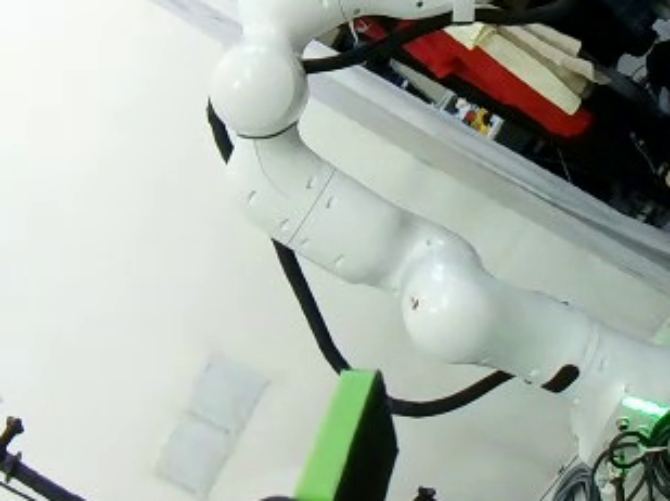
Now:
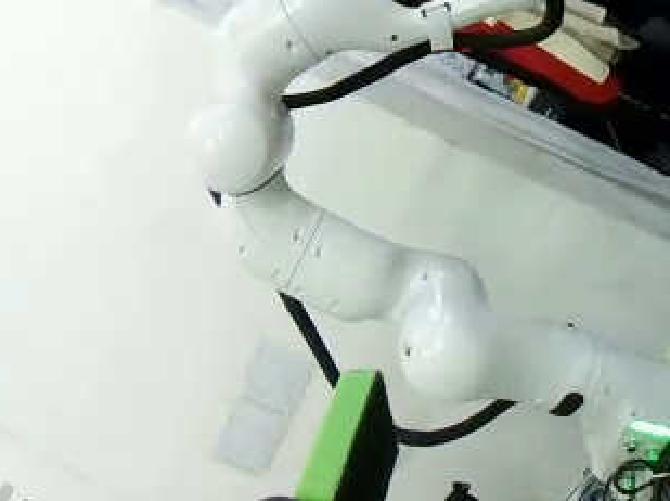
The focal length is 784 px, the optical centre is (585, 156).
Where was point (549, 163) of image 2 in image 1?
[516, 191]
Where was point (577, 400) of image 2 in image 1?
[572, 373]
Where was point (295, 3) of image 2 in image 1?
out of view
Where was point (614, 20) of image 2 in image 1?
[587, 55]
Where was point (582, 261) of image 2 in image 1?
[543, 288]
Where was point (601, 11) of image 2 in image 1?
[576, 44]
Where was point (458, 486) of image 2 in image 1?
[423, 492]
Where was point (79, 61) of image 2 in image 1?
[57, 51]
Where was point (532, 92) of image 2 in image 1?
[495, 128]
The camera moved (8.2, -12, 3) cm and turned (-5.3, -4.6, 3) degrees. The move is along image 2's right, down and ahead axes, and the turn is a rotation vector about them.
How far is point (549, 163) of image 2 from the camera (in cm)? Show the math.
Match in image 1: (516, 191)
Lens distortion: small
Without the rotation = (516, 191) rotated by (5.3, 4.6, -3) degrees = (579, 120)
Disparity in y = 120 - 163 = -43 px
Pixels from centre = 120 - 156 = -36 px
Depth = (focal length * move down - pixels from centre * move ahead) / disparity = (784 * (-12) - (-36) * 3) / (-43) = (-9408 - (-108)) / (-43) = -9300 / (-43) = 216.3 cm
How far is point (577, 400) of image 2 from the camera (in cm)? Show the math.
Match in image 1: (572, 373)
Lens distortion: too large to triangulate
Depth by eye ≈ 93.0 cm
